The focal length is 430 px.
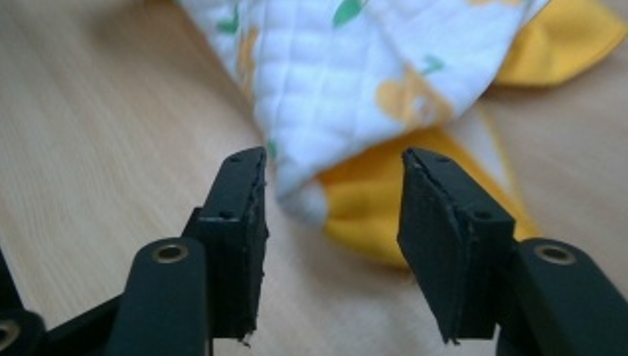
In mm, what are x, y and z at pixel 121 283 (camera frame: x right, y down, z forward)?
(-69, 38, 152)

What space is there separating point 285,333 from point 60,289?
0.084 meters

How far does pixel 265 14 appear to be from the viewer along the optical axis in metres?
0.145

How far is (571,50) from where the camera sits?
7.09 inches

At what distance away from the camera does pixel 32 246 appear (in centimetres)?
16.4

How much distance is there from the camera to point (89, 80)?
0.217 m

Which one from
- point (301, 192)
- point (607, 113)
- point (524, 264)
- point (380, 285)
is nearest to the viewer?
point (524, 264)

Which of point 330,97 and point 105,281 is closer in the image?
point 330,97

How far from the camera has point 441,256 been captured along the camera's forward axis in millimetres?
76

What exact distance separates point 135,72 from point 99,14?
67 mm

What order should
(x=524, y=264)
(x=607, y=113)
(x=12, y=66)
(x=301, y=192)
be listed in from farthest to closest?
1. (x=12, y=66)
2. (x=607, y=113)
3. (x=301, y=192)
4. (x=524, y=264)

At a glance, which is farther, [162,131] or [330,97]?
[162,131]

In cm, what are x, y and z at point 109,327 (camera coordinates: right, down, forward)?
(-3.1, 2.3, 6.5)

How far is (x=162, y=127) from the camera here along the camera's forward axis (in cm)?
19.3

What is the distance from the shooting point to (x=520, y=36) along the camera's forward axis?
0.175 metres

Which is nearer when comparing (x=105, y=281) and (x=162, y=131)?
(x=105, y=281)

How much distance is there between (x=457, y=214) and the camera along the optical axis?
2.79 inches

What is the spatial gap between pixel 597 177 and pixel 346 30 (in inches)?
4.13

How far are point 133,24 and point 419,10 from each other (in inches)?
6.49

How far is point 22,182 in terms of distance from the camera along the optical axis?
0.182 metres

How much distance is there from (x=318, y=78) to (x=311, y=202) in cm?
4.2

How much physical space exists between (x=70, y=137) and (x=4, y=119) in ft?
0.141

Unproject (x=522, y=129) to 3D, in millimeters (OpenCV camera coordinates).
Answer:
(83, -19, 173)
